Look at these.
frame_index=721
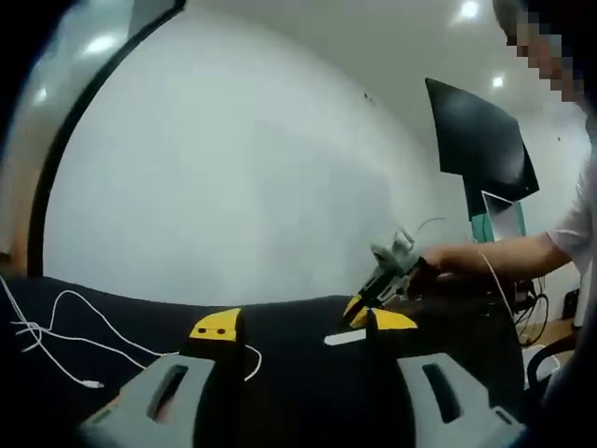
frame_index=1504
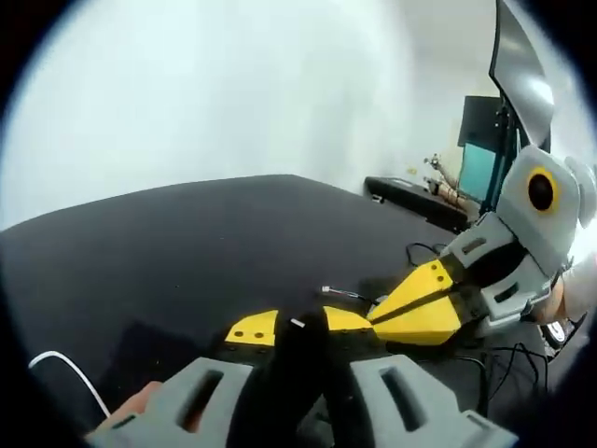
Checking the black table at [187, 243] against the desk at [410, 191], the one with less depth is the black table.
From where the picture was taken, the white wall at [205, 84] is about 11.5 inches away.
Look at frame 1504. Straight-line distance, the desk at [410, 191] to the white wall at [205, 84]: 45.5 inches.
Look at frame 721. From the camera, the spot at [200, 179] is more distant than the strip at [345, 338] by 10.3 inches.
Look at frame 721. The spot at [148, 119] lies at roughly 18.1 inches from the camera.
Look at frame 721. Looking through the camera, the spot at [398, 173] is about 56.6 inches away.
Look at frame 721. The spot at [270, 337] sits 12.5 inches from the camera.
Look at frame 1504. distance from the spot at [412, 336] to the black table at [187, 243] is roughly 8.0 inches
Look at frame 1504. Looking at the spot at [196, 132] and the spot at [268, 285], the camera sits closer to the spot at [268, 285].
